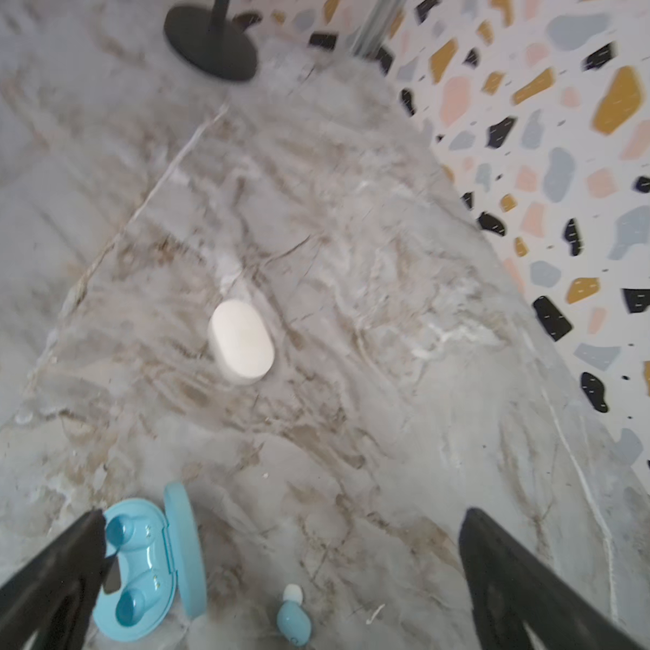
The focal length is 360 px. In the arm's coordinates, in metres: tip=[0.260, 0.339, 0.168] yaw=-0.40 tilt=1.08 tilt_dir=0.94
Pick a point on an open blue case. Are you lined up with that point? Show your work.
Open blue case: at (147, 562)
Spot straight below the gripper: (201, 549)
Offset right in the picture ≈ -0.022 m
Offset up in the picture ≈ -0.005 m
Picture right, in the arm's axes = (cos(yaw), sin(yaw)) = (cos(-0.40), sin(-0.40)) = (0.921, -0.389)
Picture up, in the arm's axes = (-sin(yaw), cos(yaw)) = (0.389, 0.921)
Move = offset right × picture right + offset up × picture up = -0.022 × (0.921, -0.389) + (-0.005) × (0.389, 0.921) = (-0.022, 0.004) m
Goal = tip + move = (0.260, 0.339) + (-0.022, 0.004) = (0.238, 0.343) m
Length of the move = √((-0.022)² + 0.004²) = 0.022 m
Lined up (within 0.02 m)? 0.022 ≥ 0.02, so no
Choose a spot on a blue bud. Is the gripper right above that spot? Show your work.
Blue bud: at (291, 616)
Spot straight below the gripper: (201, 549)
Offset right in the picture ≈ 0.064 m
Offset up in the picture ≈ -0.028 m
Picture right, in the arm's axes = (cos(yaw), sin(yaw)) = (cos(-0.40), sin(-0.40)) = (0.921, -0.389)
Picture up, in the arm's axes = (-sin(yaw), cos(yaw)) = (0.389, 0.921)
Move = offset right × picture right + offset up × picture up = 0.064 × (0.921, -0.389) + (-0.028) × (0.389, 0.921) = (0.048, -0.051) m
Goal = tip + move = (0.260, 0.339) + (0.048, -0.051) = (0.308, 0.288) m
Length of the move = √(0.048² + (-0.051)²) = 0.070 m
Lined up (within 0.02 m)? 0.070 ≥ 0.02, so no
